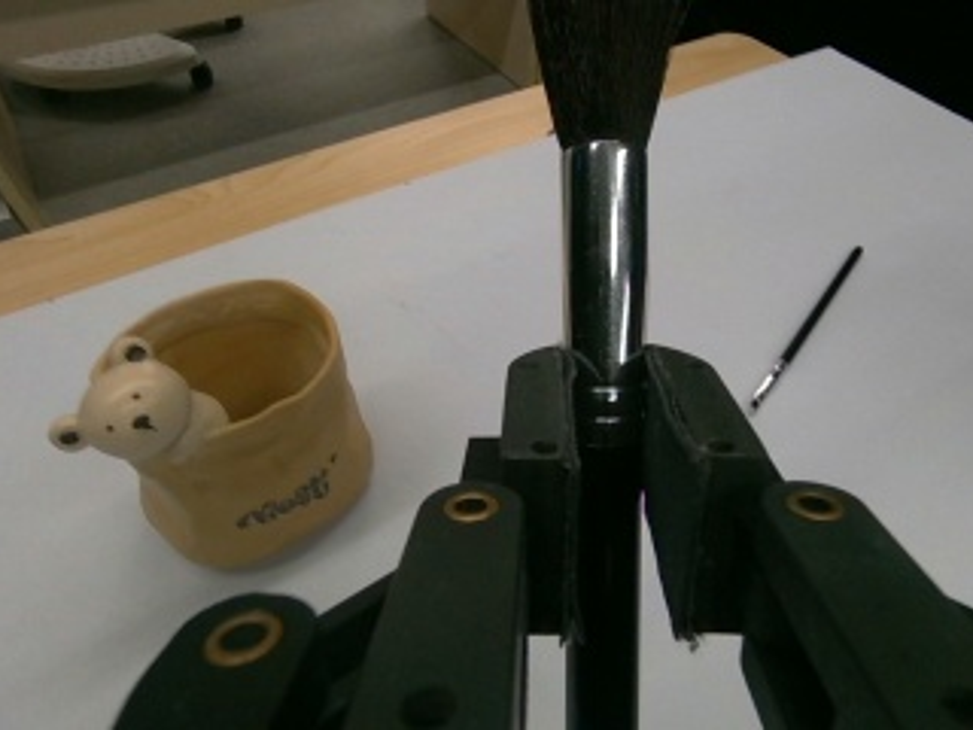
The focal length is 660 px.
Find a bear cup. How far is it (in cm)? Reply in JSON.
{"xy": [241, 427], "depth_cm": 20.0}
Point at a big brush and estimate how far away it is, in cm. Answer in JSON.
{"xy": [600, 199], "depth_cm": 8.6}
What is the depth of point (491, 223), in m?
0.39
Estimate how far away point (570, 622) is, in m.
0.08
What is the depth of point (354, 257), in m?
0.36
